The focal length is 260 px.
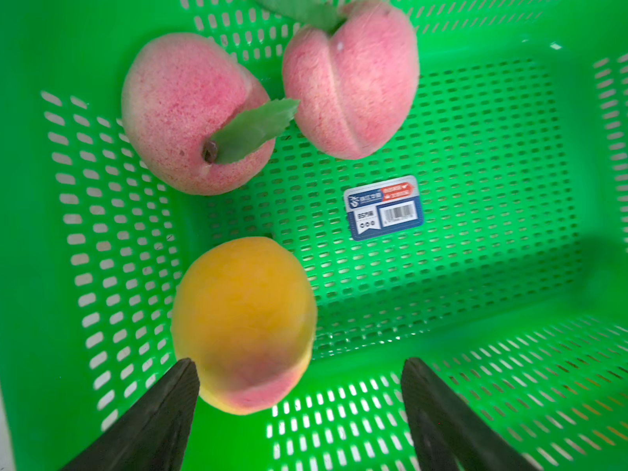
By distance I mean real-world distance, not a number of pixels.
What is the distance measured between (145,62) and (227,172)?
5.1 centimetres

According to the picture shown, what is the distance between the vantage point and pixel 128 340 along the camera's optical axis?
4.23 inches

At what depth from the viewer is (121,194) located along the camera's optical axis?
0.368 feet

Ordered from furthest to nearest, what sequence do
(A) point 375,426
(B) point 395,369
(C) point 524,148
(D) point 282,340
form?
1. (C) point 524,148
2. (B) point 395,369
3. (A) point 375,426
4. (D) point 282,340

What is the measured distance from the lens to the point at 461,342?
198mm

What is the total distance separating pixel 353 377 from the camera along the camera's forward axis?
0.180 m

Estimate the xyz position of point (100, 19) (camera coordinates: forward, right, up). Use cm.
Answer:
(9.5, -8.4, 8.0)

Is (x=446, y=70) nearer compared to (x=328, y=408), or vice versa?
(x=328, y=408)

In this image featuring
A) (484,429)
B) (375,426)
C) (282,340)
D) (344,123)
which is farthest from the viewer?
(375,426)

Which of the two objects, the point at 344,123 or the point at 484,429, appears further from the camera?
the point at 344,123

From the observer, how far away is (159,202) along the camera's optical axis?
0.448 feet

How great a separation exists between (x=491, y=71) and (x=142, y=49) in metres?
0.228

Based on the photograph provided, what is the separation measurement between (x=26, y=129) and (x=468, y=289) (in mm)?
249

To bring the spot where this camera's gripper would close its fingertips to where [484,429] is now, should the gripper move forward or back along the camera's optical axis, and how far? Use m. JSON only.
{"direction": "back", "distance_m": 0.029}

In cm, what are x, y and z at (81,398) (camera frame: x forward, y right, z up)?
(8.5, -7.9, -5.2)

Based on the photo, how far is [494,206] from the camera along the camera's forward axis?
0.667 ft

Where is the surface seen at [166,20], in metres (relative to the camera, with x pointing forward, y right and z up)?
(0.113, -0.068, 0.092)

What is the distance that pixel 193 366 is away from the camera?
94 mm

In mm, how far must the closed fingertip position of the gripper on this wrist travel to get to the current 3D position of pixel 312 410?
83

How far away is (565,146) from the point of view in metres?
0.213

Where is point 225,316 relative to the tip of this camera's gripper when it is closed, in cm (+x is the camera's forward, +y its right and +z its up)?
(0.7, -2.8, 1.8)

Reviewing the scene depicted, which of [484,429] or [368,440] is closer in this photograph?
[484,429]

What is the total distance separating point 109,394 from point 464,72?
0.270 m

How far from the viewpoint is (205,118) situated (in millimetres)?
103

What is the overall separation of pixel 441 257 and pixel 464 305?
38 millimetres

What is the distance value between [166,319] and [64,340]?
1.99 inches

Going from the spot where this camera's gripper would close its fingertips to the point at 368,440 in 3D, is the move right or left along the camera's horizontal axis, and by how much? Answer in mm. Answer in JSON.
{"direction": "right", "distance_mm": 35}
